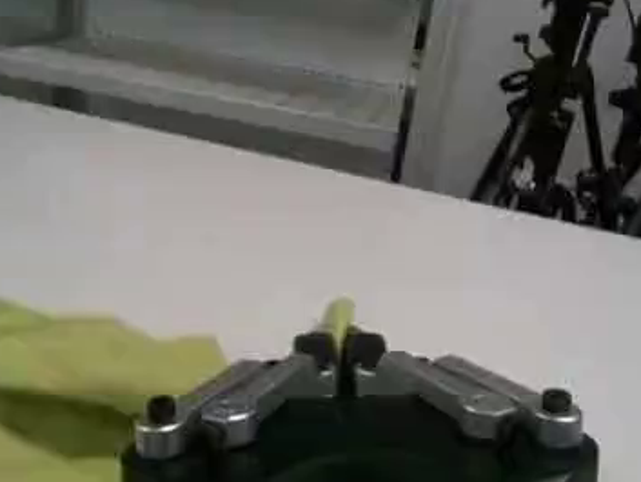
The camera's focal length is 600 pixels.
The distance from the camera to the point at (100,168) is 0.548 meters.
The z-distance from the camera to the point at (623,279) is 0.477 meters.
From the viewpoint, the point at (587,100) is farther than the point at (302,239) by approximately 0.618 meters.
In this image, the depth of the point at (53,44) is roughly 1.400 meters.
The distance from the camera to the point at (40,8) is 1.464 meters.
